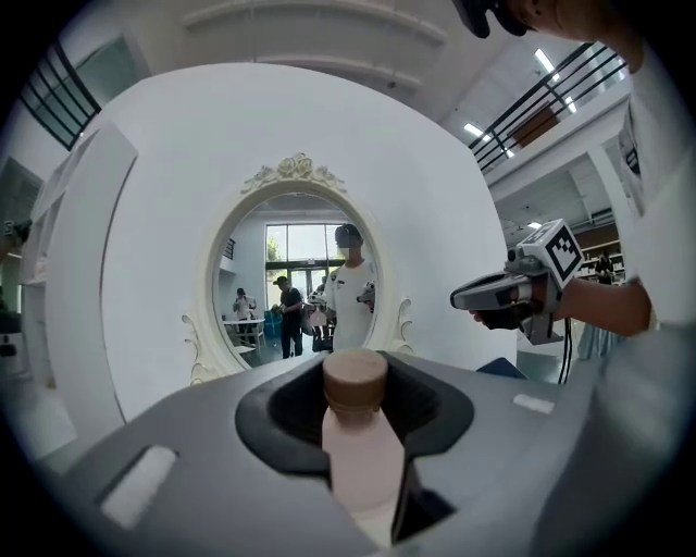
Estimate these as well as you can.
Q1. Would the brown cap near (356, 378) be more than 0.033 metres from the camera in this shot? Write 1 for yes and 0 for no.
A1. 1

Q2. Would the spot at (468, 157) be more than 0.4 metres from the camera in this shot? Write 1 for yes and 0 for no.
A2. 1

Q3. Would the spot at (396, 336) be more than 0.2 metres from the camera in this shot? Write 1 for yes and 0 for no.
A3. 1

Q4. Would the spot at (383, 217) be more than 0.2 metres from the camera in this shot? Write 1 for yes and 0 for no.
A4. 1

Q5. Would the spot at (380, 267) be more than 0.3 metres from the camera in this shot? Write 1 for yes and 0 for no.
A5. 1

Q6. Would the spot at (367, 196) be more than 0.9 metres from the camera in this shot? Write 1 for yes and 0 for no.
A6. 0

